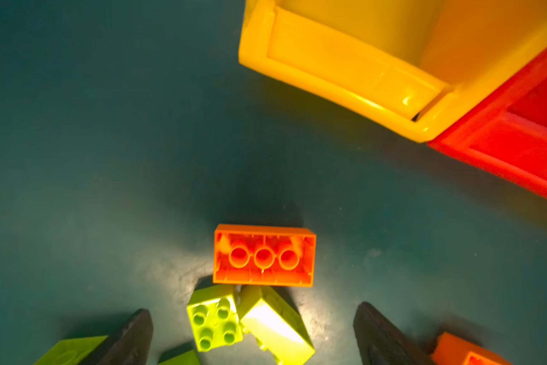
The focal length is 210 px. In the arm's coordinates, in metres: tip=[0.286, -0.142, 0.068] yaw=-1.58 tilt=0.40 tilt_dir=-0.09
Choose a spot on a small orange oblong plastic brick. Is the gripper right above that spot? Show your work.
Small orange oblong plastic brick: pixel (262, 255)
Where the gripper would land: (244, 274)
Error right in the picture ≈ 0.011 m
Error up in the picture ≈ 0.009 m
Picture right, in the arm's axes = (cos(yaw), sin(yaw)) = (cos(-1.58), sin(-1.58)) = (-0.009, -1.000)
Picture up, in the arm's axes = (-sin(yaw), cos(yaw)) = (1.000, -0.009)
Move = error right × picture right + error up × picture up = 0.011 × (-0.009, -1.000) + 0.009 × (1.000, -0.009) = (0.009, -0.011) m
Goal = tip + move = (0.286, -0.142) + (0.009, -0.011) = (0.295, -0.153) m
Length of the move = √(0.009² + (-0.011)²) = 0.014 m
Lined up (within 0.02 m)? 0.014 < 0.02, so yes
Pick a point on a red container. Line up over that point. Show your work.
Red container: pixel (483, 134)
Where the gripper would land: (244, 274)
Error right in the picture ≈ 0.120 m
Error up in the picture ≈ 0.077 m
Picture right, in the arm's axes = (cos(yaw), sin(yaw)) = (cos(-1.58), sin(-1.58)) = (-0.009, -1.000)
Picture up, in the arm's axes = (-sin(yaw), cos(yaw)) = (1.000, -0.009)
Move = error right × picture right + error up × picture up = 0.120 × (-0.009, -1.000) + 0.077 × (1.000, -0.009) = (0.076, -0.121) m
Goal = tip + move = (0.286, -0.142) + (0.076, -0.121) = (0.362, -0.263) m
Length of the move = √(0.076² + (-0.121)²) = 0.143 m
Lined up to begin with (within 0.02 m)? 0.143 ≥ 0.02, so no
